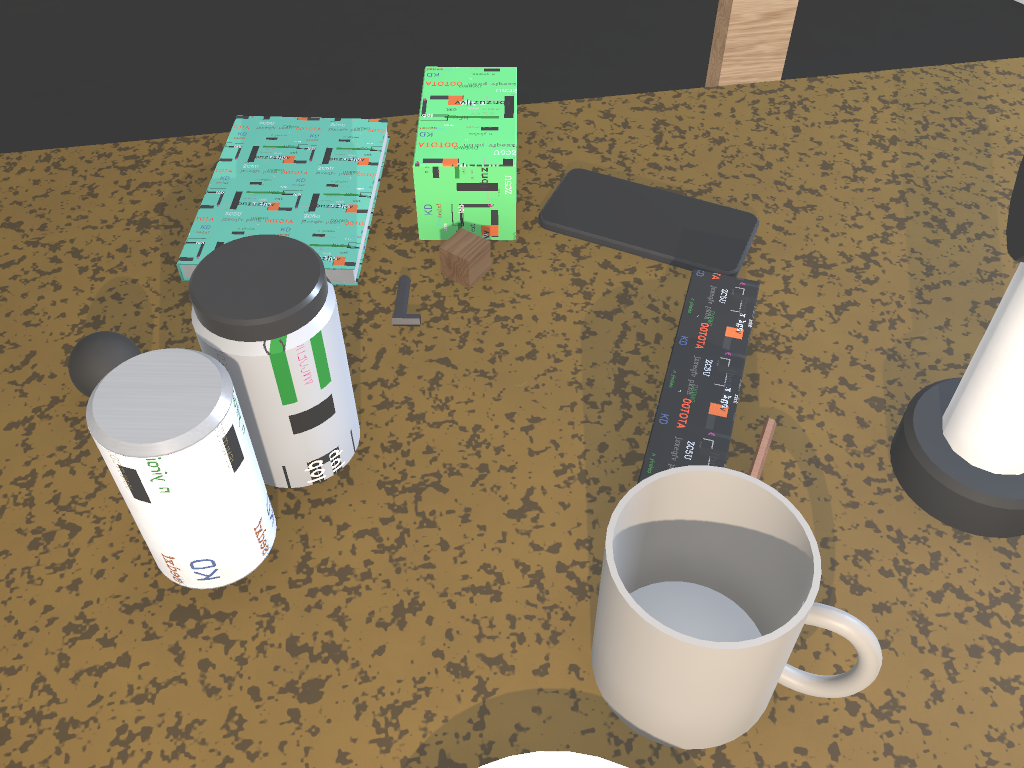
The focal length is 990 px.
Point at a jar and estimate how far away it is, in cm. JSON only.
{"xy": [279, 354], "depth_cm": 48.3}
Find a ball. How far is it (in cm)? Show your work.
Pixel: (98, 358)
Endpoints: (72, 379), (123, 335)
Size in pixels = √((123 − 72)² + (379 − 335)²) = 67 px
Actual size ≈ 3.9 cm
Depth = focal length × actual size / size in pixels = 990 × 3.9 / 67 = 57.6 cm
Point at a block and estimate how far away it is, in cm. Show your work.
Pixel: (465, 257)
Endpoints: (441, 245), (489, 269)
Size in pixels = √((489 − 441)² + (269 − 245)²) = 54 px
Actual size ≈ 3.8 cm
Depth = focal length × actual size / size in pixels = 990 × 3.8 / 54 = 69.7 cm
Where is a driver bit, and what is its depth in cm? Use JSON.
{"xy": [762, 448], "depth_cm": 58.0}
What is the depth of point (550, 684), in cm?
49.0
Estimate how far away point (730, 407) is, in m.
0.556
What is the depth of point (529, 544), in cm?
54.4
